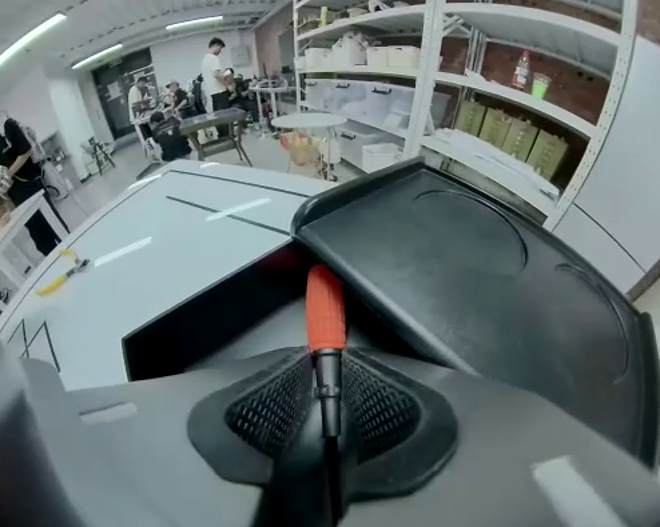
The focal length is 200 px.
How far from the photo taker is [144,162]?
2484 millimetres

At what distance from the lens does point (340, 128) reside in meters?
1.726

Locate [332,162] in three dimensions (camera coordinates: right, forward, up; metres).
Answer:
(0.021, 1.806, 0.979)

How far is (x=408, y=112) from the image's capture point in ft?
3.794

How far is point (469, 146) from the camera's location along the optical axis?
3.252 ft

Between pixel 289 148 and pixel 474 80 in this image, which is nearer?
pixel 474 80

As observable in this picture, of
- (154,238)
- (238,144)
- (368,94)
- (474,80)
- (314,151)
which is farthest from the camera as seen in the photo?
(314,151)

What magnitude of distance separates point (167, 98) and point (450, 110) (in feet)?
15.685

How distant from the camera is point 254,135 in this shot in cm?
305.9

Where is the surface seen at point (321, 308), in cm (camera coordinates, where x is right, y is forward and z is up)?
(-0.5, 11.5, -2.6)

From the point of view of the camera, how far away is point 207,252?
19.9 cm

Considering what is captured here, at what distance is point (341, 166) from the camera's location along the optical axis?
7.389ft

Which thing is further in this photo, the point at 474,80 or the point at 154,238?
the point at 474,80

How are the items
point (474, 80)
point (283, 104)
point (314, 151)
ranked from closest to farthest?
1. point (474, 80)
2. point (314, 151)
3. point (283, 104)

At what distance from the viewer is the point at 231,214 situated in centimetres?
24.6

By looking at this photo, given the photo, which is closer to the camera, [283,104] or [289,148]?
[289,148]

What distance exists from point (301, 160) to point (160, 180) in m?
2.165

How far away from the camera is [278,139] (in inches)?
112.11

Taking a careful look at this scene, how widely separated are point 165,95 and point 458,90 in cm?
488.5

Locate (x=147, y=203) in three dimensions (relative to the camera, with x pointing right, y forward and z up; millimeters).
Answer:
(-311, 264, 97)

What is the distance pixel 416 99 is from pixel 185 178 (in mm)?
1429

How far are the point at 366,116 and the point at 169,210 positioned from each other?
5.801 ft

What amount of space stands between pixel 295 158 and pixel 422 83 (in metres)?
1.604
